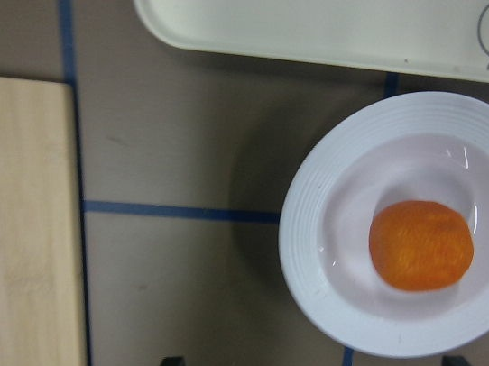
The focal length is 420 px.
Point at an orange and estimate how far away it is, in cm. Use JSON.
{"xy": [419, 239], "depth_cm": 30.2}
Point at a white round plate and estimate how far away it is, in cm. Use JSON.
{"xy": [447, 149], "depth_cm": 32.0}
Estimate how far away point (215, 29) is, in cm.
30.0
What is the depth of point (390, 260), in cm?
31.3
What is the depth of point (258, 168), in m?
0.34
